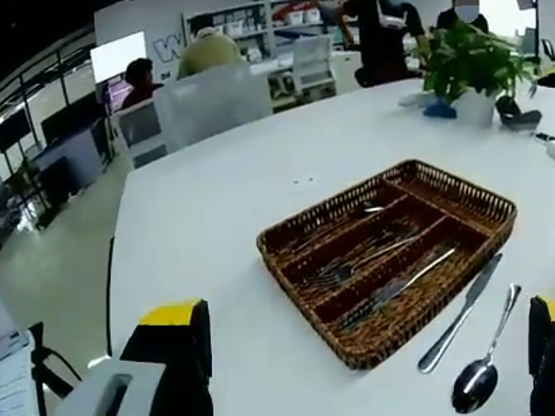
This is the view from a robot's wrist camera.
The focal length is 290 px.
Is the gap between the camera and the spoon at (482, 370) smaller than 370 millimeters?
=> yes
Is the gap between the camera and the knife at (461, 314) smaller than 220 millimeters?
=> no
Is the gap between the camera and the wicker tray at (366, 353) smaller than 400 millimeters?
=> yes
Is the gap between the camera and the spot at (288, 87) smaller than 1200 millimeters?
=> no
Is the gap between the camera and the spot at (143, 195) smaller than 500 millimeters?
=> no
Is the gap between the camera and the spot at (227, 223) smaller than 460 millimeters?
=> no
